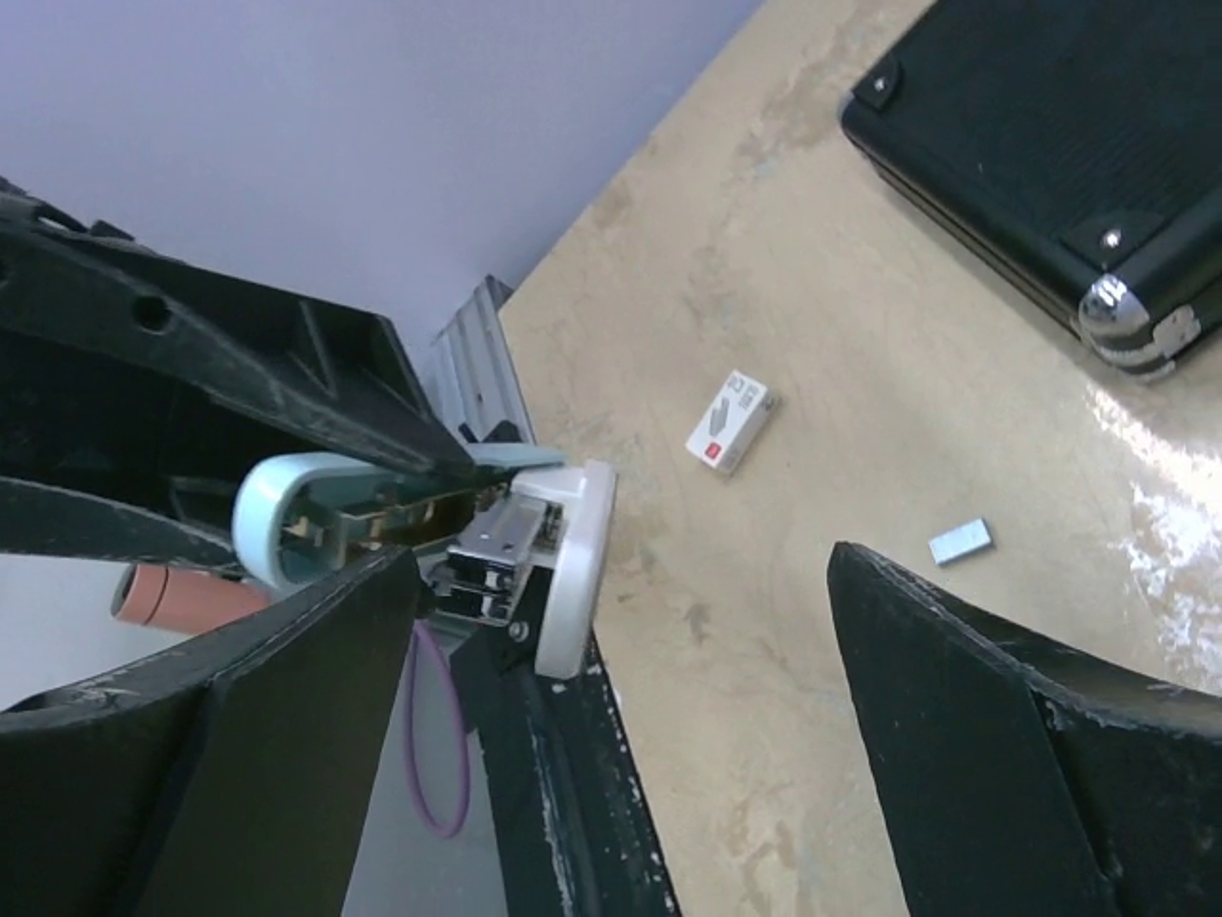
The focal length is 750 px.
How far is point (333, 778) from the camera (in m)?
0.108
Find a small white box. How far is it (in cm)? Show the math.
Location: (745, 402)
Opposite edges: (704, 463), (758, 382)
Apparent size = sqrt((758 - 704)**2 + (463 - 382)**2) = 97 px
True size ~ 5.4 cm
Depth = focal length * true size / apparent size = 750 * 5.4 / 97 = 41.8 cm
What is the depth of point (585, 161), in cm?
66.4
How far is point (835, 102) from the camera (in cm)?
47.7
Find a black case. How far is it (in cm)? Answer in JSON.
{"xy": [1051, 128], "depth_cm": 29.1}
